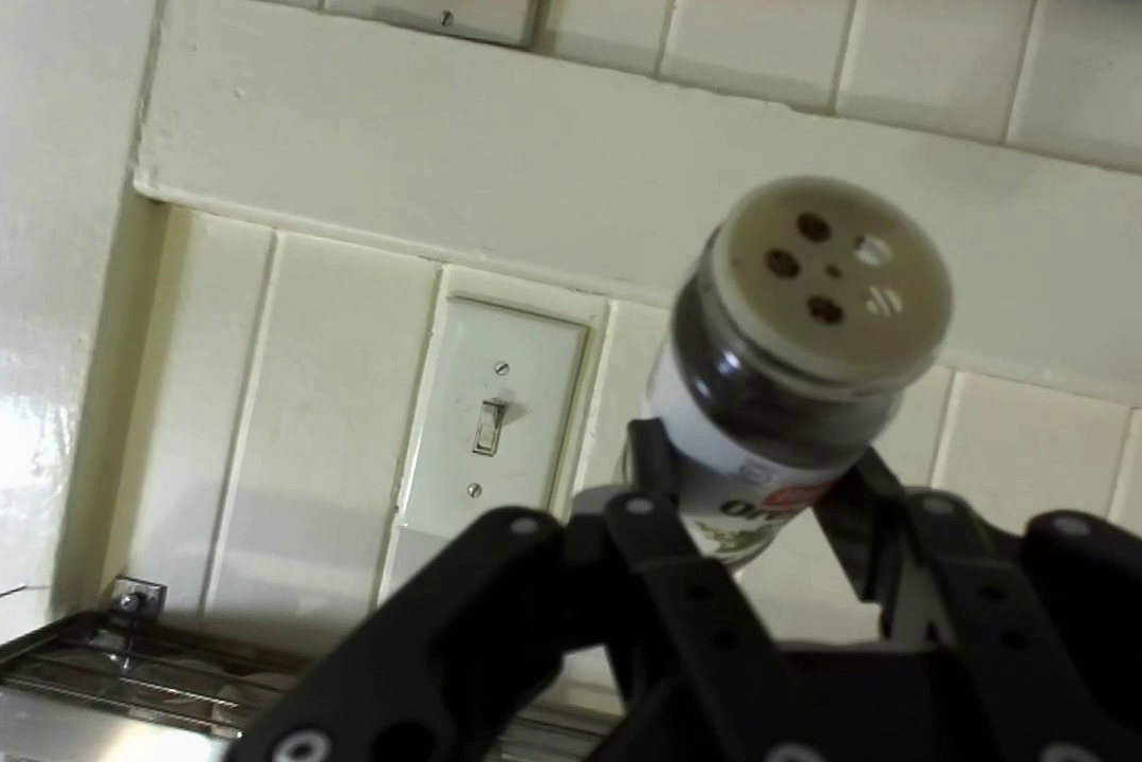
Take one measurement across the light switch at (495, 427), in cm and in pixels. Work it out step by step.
Actual size ≈ 6.7 cm
Opposite edges: (419, 410), (563, 442)
Apparent size = sqrt((563 - 419)^2 + (442 - 410)^2) = 148 px
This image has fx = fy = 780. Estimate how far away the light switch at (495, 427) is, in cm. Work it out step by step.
Distance from the camera = focal length * actual size / apparent size = 780 * 6.7 / 148 = 35.3 cm
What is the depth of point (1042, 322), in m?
0.340
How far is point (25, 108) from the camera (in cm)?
34.2
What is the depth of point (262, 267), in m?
0.352
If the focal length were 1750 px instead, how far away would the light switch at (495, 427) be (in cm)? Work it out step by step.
Distance from the camera = focal length * actual size / apparent size = 1750 * 6.7 / 148 = 79.2 cm
